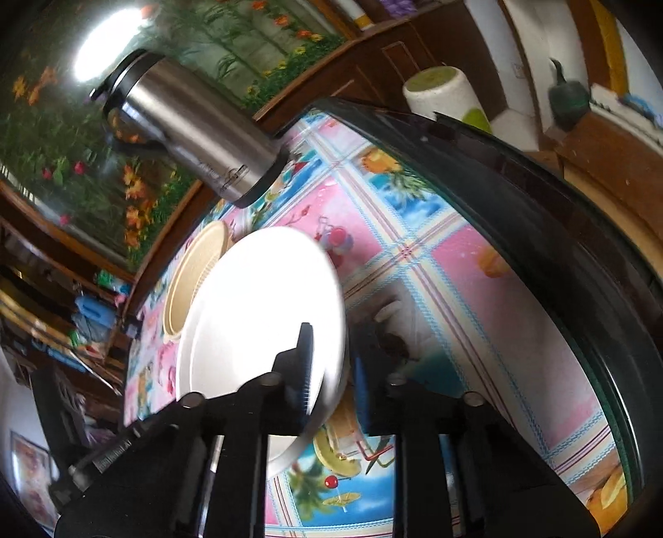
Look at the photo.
Q: Find a white plate and give the pixel. Write "N/A" for anything that's not in the picture.
A: <257, 306>
Q: What depth would a depth sensor at the camera report for pixel <340, 151> in cm? A rough figure will do. Spell it out.
A: twenty-seven centimetres
